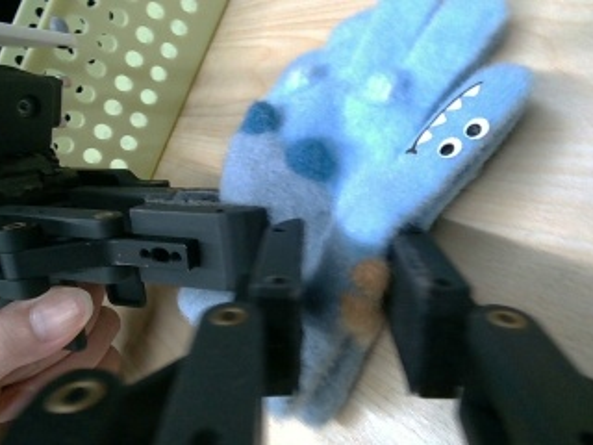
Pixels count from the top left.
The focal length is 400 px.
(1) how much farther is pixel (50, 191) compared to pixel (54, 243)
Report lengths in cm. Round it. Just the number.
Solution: 4
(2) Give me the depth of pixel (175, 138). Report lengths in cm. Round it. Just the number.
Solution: 25
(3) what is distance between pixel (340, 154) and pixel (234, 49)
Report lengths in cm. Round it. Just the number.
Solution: 16
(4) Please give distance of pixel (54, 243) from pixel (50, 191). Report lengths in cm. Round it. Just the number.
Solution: 5
